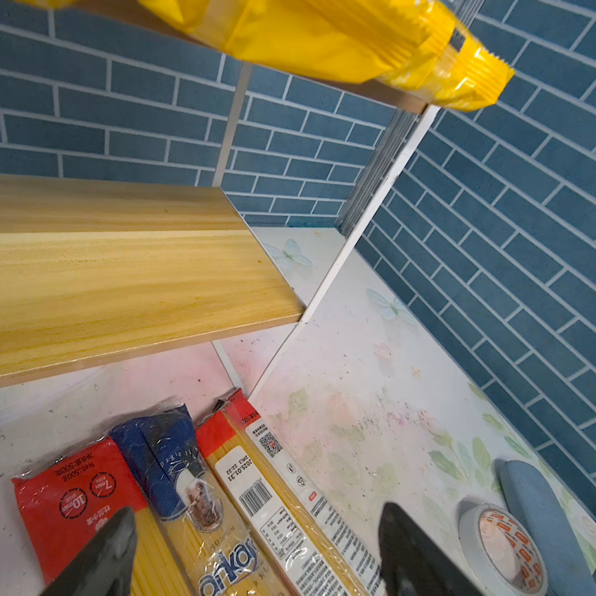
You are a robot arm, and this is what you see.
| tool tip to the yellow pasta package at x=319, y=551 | 10.6 inches |
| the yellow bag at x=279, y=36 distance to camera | 3.8 inches |
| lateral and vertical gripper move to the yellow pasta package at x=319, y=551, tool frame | right by 2.3 inches, then down by 9.1 inches |
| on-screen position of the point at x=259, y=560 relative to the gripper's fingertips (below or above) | below |
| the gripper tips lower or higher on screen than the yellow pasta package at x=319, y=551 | higher |
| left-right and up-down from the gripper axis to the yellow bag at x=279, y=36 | right by 0.3 inches, then up by 4.5 inches |
